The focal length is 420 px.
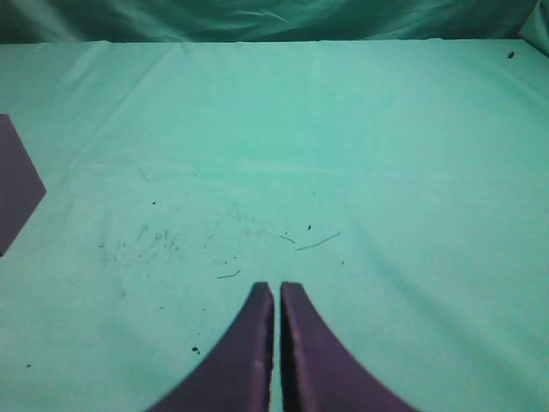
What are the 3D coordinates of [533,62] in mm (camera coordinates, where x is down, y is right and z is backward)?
(-149, 299, -494)

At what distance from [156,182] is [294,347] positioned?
1.044ft

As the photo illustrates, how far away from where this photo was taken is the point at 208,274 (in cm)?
29.2

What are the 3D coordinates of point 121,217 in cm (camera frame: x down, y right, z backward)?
(2.2, -12.7, -34.5)

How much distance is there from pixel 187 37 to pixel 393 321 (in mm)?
535

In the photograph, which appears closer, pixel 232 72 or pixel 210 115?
pixel 210 115

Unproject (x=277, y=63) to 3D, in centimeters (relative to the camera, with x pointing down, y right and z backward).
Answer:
(-16.8, 0.1, -56.2)

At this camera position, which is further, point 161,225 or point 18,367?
point 161,225

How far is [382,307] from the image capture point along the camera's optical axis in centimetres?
26.0

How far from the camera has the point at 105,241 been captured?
0.325m

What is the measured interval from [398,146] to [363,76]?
150 mm

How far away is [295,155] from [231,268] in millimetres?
141

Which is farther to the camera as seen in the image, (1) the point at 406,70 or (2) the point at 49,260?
(1) the point at 406,70

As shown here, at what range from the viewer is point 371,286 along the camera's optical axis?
0.273 meters

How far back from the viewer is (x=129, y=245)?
320mm

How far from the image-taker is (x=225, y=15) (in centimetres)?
60.5

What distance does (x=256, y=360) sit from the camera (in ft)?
0.256

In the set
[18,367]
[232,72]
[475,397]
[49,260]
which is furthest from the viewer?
[232,72]

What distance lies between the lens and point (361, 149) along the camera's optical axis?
0.391 metres

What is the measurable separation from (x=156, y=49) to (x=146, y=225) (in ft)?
1.311

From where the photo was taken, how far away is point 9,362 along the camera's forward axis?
25.2 centimetres

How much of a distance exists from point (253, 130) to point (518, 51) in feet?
1.146

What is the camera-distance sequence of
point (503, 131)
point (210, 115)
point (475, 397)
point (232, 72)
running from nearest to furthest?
point (475, 397) → point (503, 131) → point (210, 115) → point (232, 72)
